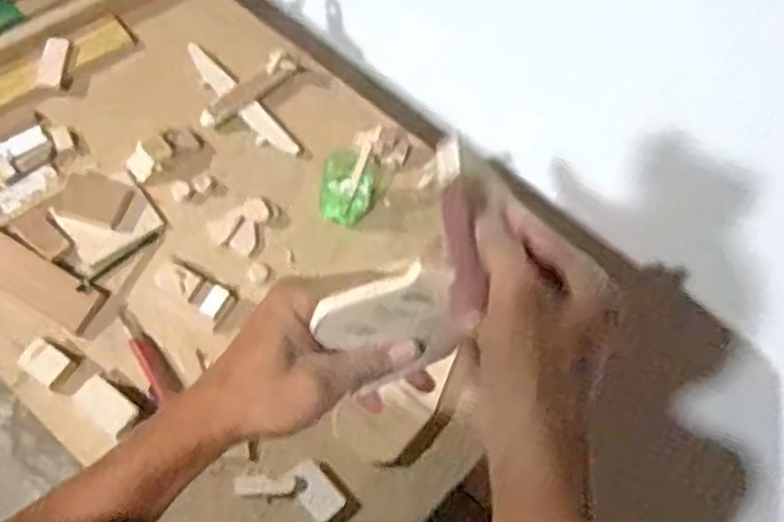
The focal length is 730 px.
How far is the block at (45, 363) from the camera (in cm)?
76.1
